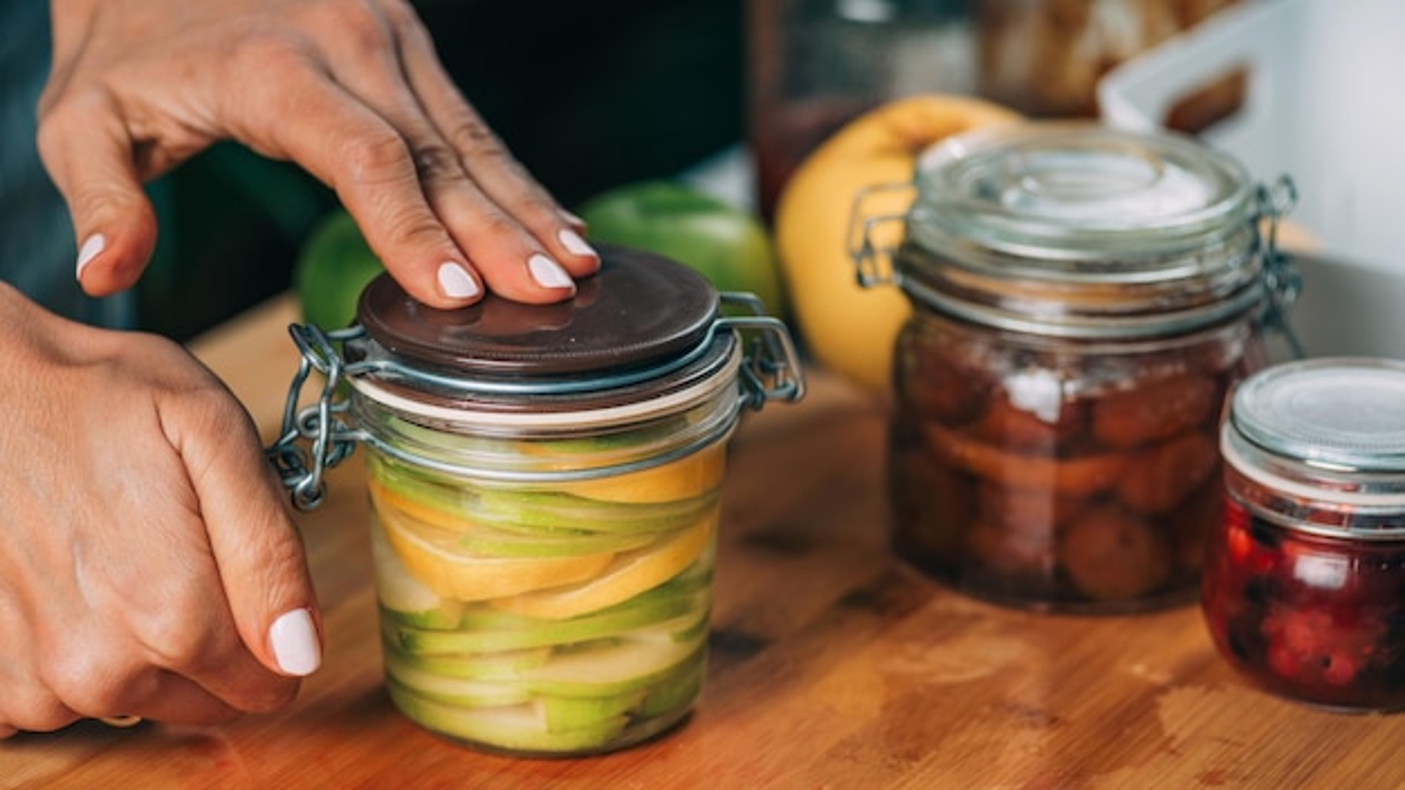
* **the jar lid at (x=1082, y=232) tip-to-tip length:** 0.097 meters
* **the metal clamp lid at (x=340, y=438) tip-to-tip length:** 0.130 meters
* **the glass jar at (x=542, y=494) - width:** 0.110 meters
* **the jar lid at (x=1082, y=232) distance from viewpoint:** 0.845 meters
* **estimated 3D distance, the glass jar at (x=542, y=494) to the jar lid at (x=1082, y=232):** 0.177 meters
